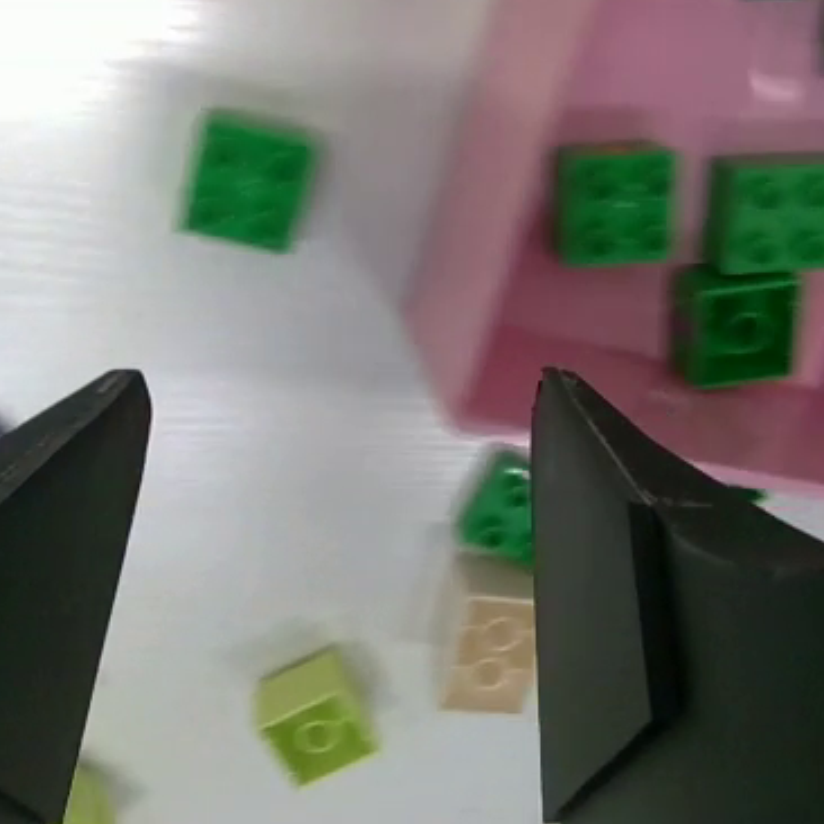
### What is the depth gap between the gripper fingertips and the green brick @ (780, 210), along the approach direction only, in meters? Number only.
0.097

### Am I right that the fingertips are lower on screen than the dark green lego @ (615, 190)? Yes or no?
yes

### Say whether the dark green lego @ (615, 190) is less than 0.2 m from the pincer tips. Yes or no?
yes

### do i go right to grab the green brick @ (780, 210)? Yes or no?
yes

